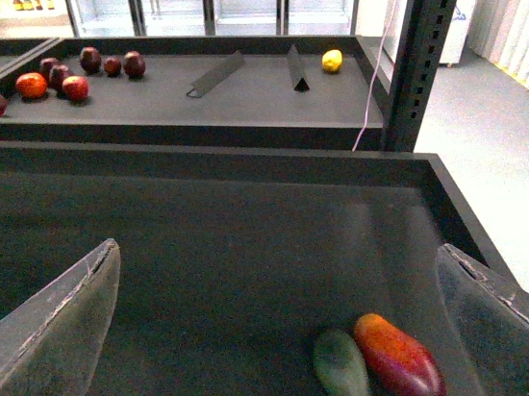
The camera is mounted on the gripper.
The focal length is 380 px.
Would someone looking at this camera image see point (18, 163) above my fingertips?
yes
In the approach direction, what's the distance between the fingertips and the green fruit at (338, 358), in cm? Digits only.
19.7
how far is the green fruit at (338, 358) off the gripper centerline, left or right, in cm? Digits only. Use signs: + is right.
9.8
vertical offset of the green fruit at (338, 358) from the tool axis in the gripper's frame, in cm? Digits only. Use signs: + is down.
33.9
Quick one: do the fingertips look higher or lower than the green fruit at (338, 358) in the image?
higher
